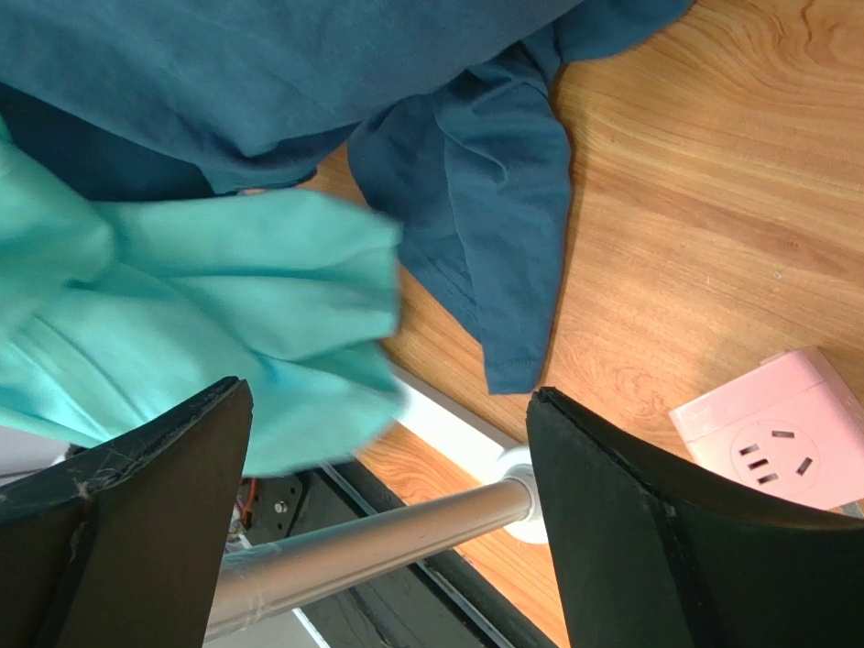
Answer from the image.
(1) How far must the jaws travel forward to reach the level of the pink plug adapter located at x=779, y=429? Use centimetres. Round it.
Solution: 4 centimetres.
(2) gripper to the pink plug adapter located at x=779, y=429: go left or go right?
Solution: Right.
